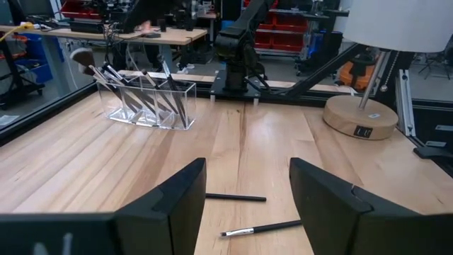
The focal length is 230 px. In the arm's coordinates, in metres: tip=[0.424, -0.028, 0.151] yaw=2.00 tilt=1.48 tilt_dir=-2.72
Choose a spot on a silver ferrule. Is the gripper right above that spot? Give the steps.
Silver ferrule: pixel (245, 231)
Going straight down, the gripper lands: below the picture
Offset right in the picture ≈ 0.019 m
Offset up in the picture ≈ 0.090 m
Picture right, in the arm's axes = (cos(yaw), sin(yaw)) = (cos(2.00), sin(2.00)) = (-0.416, 0.909)
Picture up, in the arm's axes = (-sin(yaw), cos(yaw)) = (-0.909, -0.416)
Move = offset right × picture right + offset up × picture up = 0.019 × (-0.416, 0.909) + 0.090 × (-0.909, -0.416) = (-0.090, -0.020) m
Goal = tip + move = (0.424, -0.028) + (-0.090, -0.020) = (0.334, -0.048) m
Distance to move = √((-0.090)² + (-0.020)²) = 0.092 m
Lined up (within 0.02 m)? 0.092 ≥ 0.02, so no
